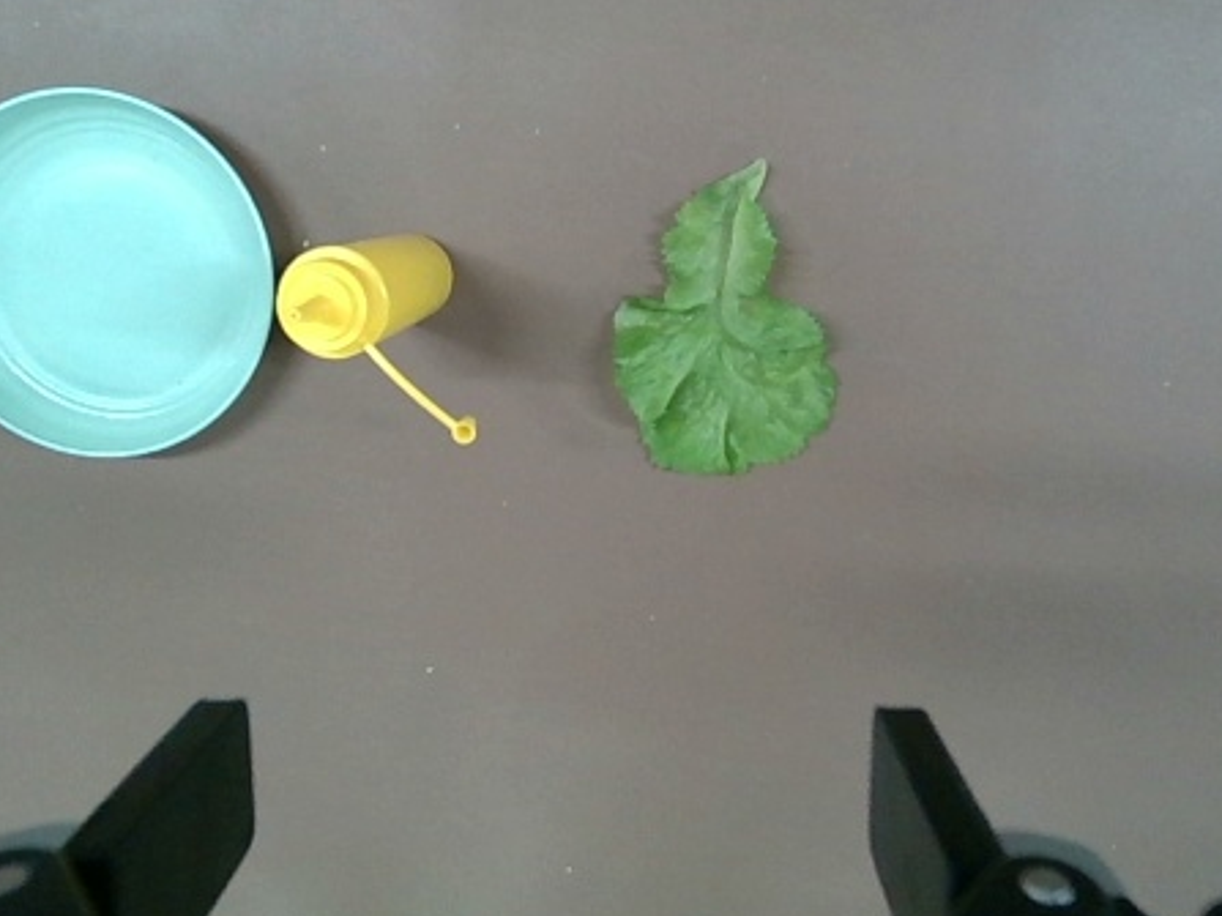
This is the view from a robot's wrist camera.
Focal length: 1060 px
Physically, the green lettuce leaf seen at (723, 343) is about 14 cm in length.
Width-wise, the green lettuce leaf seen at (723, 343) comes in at 10 cm.
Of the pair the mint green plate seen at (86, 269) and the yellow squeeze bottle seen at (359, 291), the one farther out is the mint green plate.
